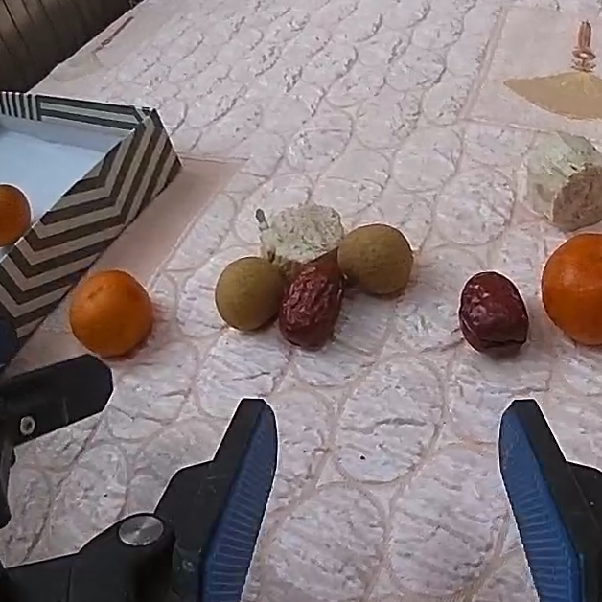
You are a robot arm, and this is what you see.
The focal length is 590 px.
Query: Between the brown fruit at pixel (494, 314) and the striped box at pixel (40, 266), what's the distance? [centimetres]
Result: 18.3cm
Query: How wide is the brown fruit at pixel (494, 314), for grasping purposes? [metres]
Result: 0.021m
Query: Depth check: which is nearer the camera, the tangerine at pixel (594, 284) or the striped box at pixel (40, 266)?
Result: the tangerine
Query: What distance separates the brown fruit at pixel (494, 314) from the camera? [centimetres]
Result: 17.4cm
